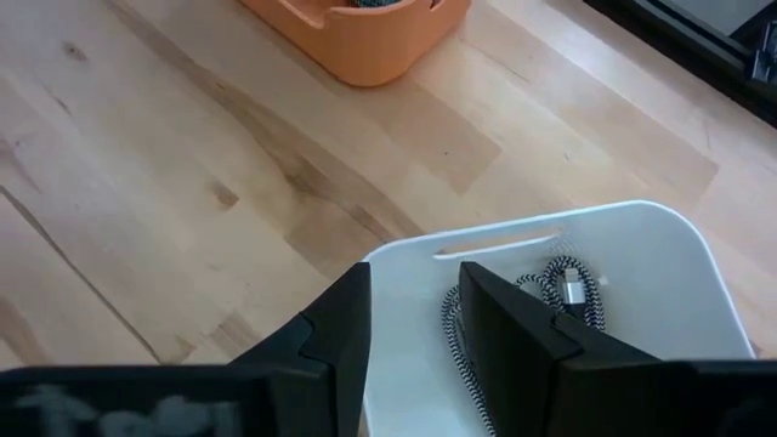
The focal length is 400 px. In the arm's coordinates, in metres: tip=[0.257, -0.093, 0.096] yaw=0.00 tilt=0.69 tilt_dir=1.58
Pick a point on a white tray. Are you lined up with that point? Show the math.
White tray: pixel (680, 261)
Where the gripper would land if it went straight down: (407, 316)
Gap right in the picture ≈ 0.103 m
Gap up in the picture ≈ 0.016 m
Picture right, in the arm's axes = (cos(yaw), sin(yaw)) = (cos(0.00), sin(0.00)) = (1.000, 0.000)
Picture up, in the arm's axes = (-sin(yaw), cos(yaw)) = (0.000, 1.000)
Move = gap right × picture right + gap up × picture up = 0.103 × (1.000, 0.000) + 0.016 × (0.000, 1.000) = (0.103, 0.016) m
New position = tip + move = (0.257, -0.093) + (0.103, 0.016) = (0.360, -0.077) m
Distance to move = √(0.103² + 0.016²) = 0.104 m
Lined up (within 0.02 m)? 0.104 ≥ 0.02, so no
